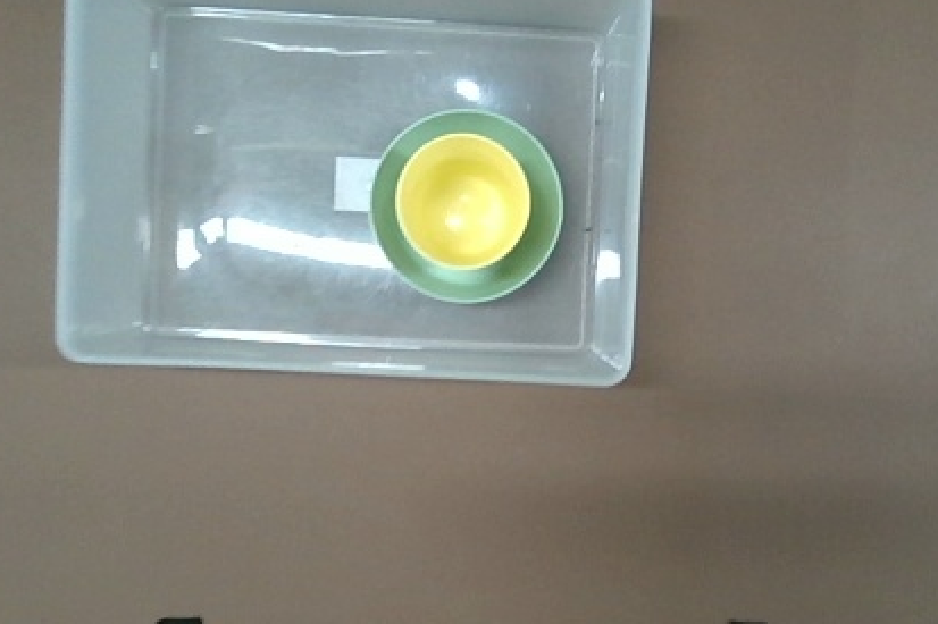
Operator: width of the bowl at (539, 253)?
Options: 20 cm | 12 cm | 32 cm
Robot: 12 cm
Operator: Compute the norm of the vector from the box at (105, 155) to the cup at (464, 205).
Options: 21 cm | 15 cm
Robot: 21 cm
